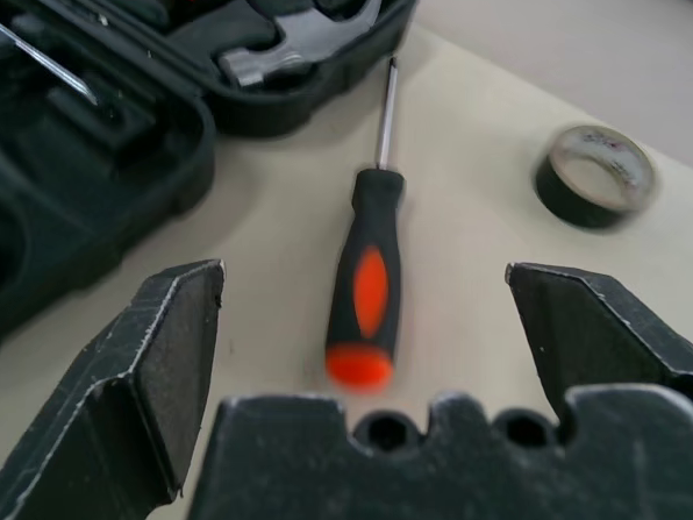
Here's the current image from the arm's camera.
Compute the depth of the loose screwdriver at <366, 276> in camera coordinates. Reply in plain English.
The loose screwdriver at <366, 276> lies at roughly 16 cm from the camera.
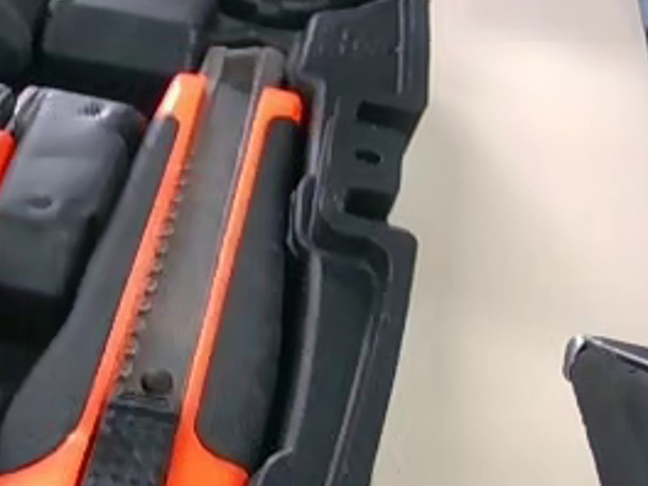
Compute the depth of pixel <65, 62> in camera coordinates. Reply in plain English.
Pixel <65, 62> lies at roughly 21 cm from the camera.
